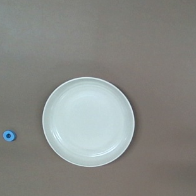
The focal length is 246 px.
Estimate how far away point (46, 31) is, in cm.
51.3
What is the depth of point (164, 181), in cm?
58.5
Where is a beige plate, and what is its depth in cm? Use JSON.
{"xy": [88, 122], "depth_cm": 55.1}
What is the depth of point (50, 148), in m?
0.570
